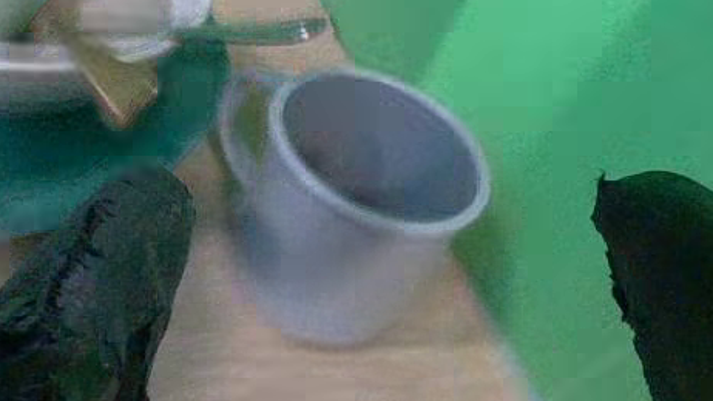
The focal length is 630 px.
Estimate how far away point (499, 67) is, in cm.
26.1
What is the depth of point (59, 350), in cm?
6.1
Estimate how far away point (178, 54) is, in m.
0.28
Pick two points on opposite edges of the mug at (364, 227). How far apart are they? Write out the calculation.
Physical span ~ 10.0 cm
Edges: (338, 67), (382, 331)
Span in the image = sqrt((382 - 338)**2 + (331 - 67)**2) = 268 px
